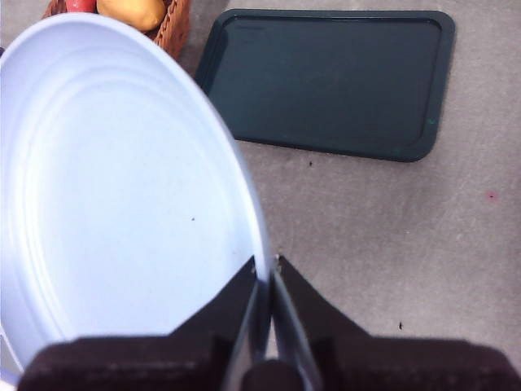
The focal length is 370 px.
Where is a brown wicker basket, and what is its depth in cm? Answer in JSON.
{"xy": [171, 36], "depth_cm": 39.5}
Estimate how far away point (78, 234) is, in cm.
19.4
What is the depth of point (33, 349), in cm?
20.2
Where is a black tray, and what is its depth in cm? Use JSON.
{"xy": [339, 81], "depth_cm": 38.5}
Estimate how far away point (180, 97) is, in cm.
14.2
